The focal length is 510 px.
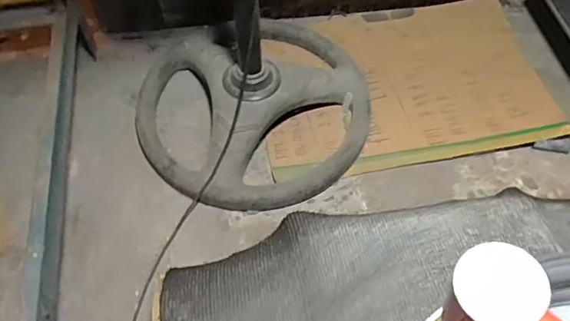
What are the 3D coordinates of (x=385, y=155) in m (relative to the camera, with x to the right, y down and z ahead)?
(0.171, -0.009, 0.867)

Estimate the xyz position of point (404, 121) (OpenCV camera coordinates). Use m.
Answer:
(0.214, -0.070, 0.909)

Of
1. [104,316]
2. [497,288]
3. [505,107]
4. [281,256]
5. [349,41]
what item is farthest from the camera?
[349,41]

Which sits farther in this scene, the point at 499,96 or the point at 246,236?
the point at 499,96

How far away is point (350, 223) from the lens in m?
0.59

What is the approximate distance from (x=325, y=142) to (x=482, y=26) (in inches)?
17.12

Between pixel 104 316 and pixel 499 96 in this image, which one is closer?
pixel 104 316

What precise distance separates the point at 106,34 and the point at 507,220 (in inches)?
32.74

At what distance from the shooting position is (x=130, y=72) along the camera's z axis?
1.00m

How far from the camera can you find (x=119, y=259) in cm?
76.9

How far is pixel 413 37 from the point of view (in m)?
1.02

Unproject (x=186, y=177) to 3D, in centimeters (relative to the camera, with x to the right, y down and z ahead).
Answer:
(-15.7, 2.7, 80.7)

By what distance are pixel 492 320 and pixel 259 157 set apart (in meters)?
0.67

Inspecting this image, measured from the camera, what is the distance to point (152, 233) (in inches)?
31.11

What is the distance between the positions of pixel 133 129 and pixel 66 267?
26.3cm

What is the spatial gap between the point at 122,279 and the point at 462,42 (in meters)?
0.77

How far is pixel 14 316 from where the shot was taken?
2.387 ft

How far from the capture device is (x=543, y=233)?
581mm

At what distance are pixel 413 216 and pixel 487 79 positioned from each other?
48.3 centimetres

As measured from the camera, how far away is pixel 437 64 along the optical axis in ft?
3.25

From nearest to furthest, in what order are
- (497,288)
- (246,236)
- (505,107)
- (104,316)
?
(497,288)
(104,316)
(246,236)
(505,107)

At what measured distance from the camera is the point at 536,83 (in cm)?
95.7
